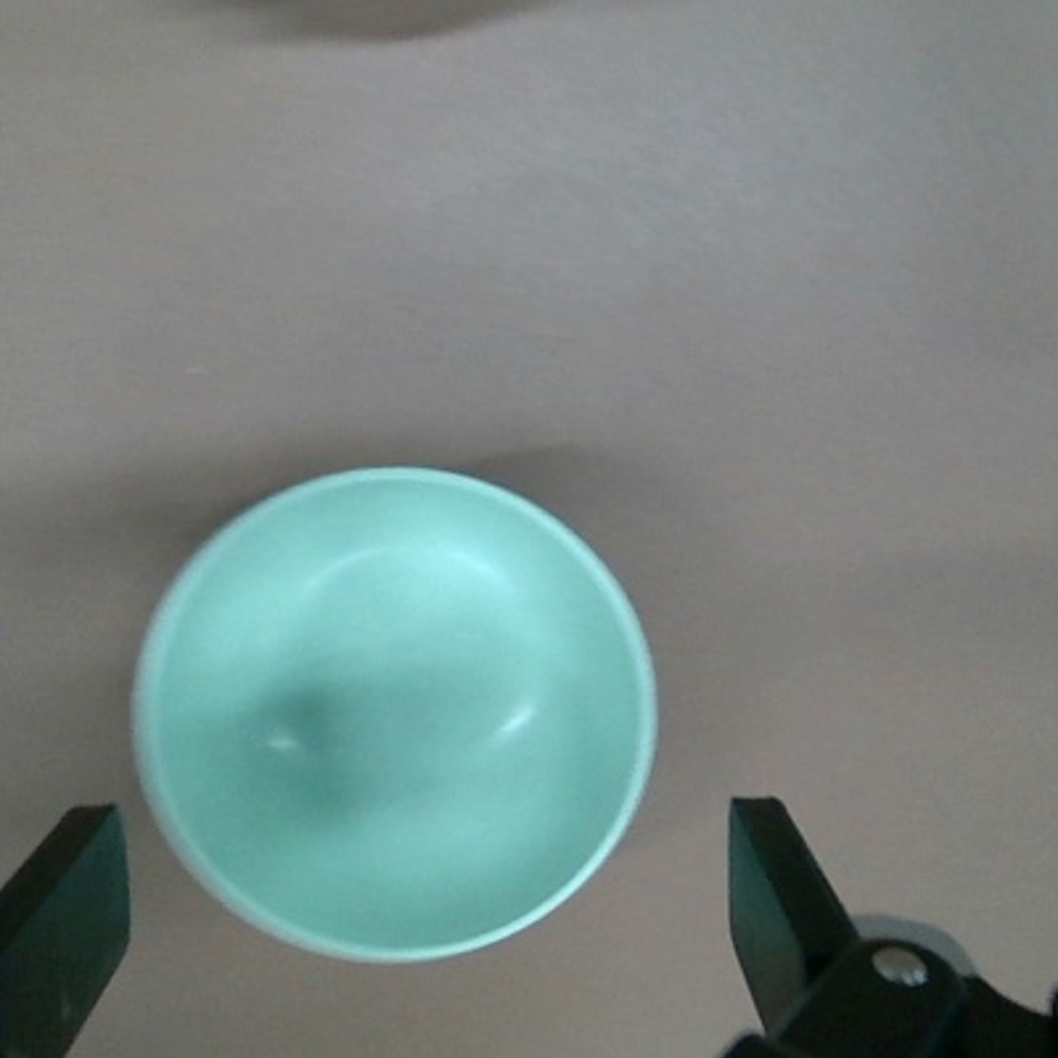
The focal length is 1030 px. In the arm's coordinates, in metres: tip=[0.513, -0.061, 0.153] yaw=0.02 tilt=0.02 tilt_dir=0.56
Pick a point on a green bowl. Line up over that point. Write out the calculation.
Green bowl: pixel (392, 715)
Spot straight below the gripper: (446, 602)
Gap right in the picture ~ -0.016 m
Gap up in the picture ~ -0.034 m
Picture right, in the arm's axes = (cos(yaw), sin(yaw)) = (cos(0.02), sin(0.02)) = (1.000, 0.020)
Picture up, in the arm's axes = (-sin(yaw), cos(yaw)) = (-0.020, 1.000)
Move = gap right * picture right + gap up * picture up = -0.016 * (1.000, 0.020) + (-0.034) * (-0.020, 1.000) = (-0.015, -0.034) m
New position = tip + move = (0.513, -0.061) + (-0.015, -0.034) = (0.498, -0.095) m
Length of the move = sqrt((-0.015)**2 + (-0.034)**2) = 0.037 m
Lined up to begin with (within 0.02 m)? 0.037 >= 0.02, so no
